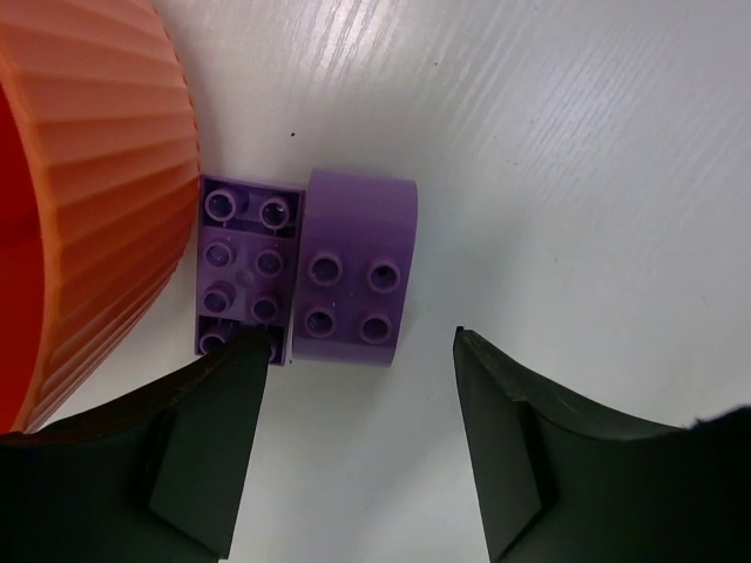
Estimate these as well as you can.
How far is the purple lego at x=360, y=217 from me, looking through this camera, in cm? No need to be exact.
13

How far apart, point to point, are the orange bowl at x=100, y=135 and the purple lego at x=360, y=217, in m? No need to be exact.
0.06

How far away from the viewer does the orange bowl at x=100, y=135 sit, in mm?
80

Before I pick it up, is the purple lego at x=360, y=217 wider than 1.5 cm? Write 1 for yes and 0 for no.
1

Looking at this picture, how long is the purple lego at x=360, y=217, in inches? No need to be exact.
2

